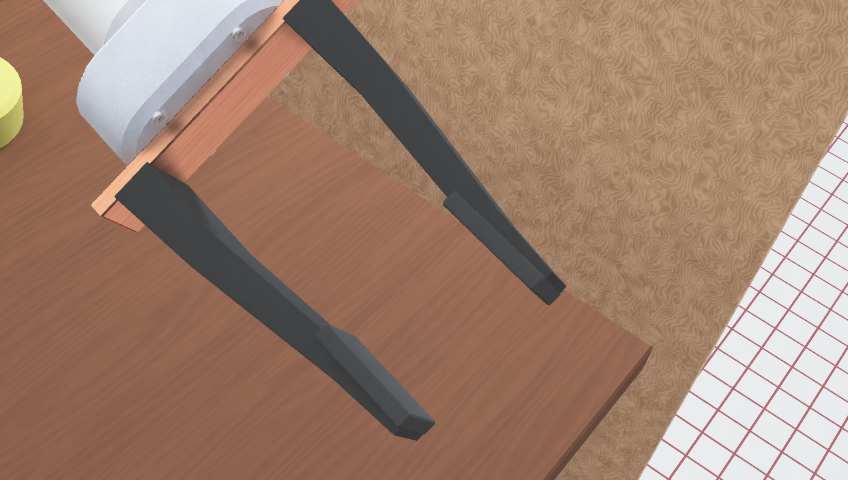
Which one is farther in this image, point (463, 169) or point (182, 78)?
point (182, 78)

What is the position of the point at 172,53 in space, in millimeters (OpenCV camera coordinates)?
(-73, -54, 360)

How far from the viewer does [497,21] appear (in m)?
1.15

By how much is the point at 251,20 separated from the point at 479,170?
3.003 feet

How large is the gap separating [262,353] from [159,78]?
17.42 inches

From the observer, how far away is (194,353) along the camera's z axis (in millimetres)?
775

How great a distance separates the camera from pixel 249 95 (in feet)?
1.24

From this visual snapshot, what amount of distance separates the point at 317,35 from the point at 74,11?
0.269ft

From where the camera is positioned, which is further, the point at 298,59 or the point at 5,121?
the point at 5,121

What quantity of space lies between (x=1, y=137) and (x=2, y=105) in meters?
0.02

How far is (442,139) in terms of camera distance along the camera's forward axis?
1.117ft

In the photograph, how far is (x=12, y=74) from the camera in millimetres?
866

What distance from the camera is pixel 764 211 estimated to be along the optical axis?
1.09m

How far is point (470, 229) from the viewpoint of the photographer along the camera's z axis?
33.1cm

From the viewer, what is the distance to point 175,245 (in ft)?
1.17

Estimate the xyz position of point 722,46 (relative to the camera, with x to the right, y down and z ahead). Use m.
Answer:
(0.248, -0.161, 1.025)

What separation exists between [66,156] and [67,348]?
170mm

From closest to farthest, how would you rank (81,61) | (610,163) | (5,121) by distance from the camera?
(5,121) → (81,61) → (610,163)

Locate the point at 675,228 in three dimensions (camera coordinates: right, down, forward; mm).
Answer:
(236, -11, 1158)

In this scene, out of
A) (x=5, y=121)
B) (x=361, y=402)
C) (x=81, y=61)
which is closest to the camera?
(x=361, y=402)

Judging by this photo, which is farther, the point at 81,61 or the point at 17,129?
the point at 81,61

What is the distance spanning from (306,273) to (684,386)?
1.844 feet

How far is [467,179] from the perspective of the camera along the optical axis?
13.23 inches
